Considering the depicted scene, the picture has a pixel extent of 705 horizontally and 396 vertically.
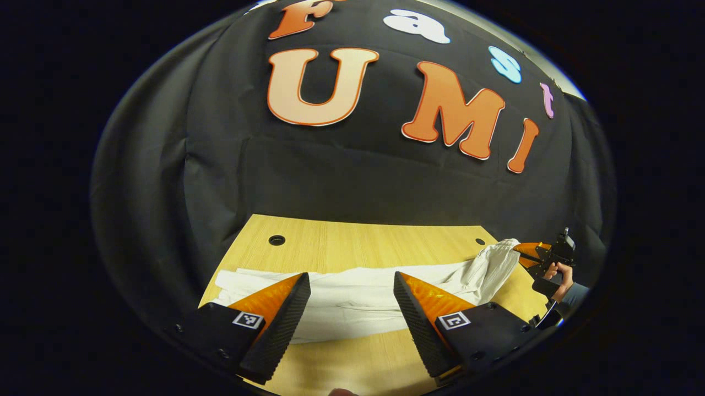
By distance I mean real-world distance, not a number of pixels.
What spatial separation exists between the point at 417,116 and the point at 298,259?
0.362 m

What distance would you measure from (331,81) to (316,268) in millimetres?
368

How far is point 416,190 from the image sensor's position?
1.230 feet

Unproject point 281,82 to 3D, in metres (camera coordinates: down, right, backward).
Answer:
(-0.241, -0.126, -0.228)

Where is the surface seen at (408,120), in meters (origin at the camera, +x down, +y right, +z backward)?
(-0.162, 0.101, -0.272)

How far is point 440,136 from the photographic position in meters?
0.287

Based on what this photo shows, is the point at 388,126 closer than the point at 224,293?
No

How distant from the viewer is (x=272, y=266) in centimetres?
26.7

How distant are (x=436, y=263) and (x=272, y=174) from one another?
40.9 cm

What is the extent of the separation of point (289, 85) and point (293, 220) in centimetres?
33.3

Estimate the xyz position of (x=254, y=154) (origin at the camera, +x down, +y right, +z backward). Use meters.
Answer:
(-0.108, -0.201, -0.312)

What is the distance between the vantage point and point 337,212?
0.407 m

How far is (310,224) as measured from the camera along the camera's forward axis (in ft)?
1.315

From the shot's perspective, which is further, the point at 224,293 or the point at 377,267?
the point at 377,267

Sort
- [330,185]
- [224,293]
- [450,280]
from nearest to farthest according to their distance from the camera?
[224,293]
[450,280]
[330,185]

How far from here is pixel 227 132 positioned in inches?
10.84

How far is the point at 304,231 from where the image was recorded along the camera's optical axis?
14.68 inches

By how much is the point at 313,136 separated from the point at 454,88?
0.284 metres

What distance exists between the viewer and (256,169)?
33.1 centimetres

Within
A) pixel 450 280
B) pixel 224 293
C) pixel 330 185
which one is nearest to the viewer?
pixel 224 293

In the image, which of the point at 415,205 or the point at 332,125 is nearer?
the point at 332,125

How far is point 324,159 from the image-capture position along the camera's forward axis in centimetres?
32.5

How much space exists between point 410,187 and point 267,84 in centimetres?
38.1
